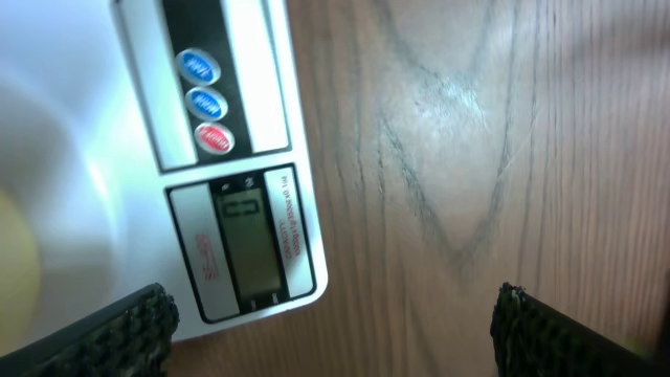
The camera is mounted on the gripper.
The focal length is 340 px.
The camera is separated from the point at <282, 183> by 16 cm.
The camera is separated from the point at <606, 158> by 20 cm.
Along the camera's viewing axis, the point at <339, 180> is 18 cm out.
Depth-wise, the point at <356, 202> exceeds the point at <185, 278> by 3 cm.
